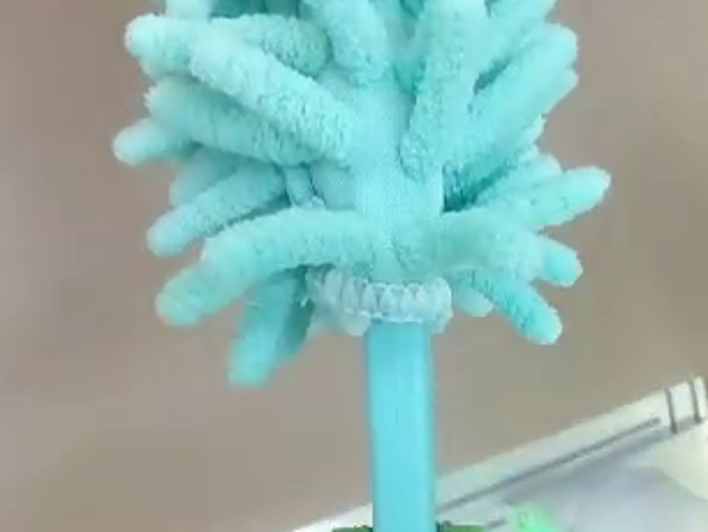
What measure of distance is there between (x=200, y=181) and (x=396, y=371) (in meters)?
0.04

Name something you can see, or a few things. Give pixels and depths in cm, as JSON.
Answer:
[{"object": "teal duster", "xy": [345, 77], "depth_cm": 10.4}]

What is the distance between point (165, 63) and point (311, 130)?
0.02 m

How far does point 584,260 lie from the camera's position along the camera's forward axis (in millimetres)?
503

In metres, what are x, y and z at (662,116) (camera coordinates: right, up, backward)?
(0.203, 0.103, -0.528)

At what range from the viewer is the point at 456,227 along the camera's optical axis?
0.352 feet

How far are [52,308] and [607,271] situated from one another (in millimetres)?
327

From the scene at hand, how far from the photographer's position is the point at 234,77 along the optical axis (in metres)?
0.10

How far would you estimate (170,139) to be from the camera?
4.60 inches

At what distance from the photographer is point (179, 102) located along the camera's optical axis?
109 millimetres

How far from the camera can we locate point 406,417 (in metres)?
0.12

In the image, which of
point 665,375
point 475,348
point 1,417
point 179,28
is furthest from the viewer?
point 665,375

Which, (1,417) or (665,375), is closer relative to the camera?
(1,417)

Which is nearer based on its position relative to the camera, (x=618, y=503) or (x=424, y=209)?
(x=424, y=209)

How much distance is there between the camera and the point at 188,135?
11.3 centimetres

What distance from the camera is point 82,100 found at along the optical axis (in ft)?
1.30

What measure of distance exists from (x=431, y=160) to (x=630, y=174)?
0.45 meters

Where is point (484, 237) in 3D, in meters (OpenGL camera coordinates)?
(0.017, 0.004, -0.107)
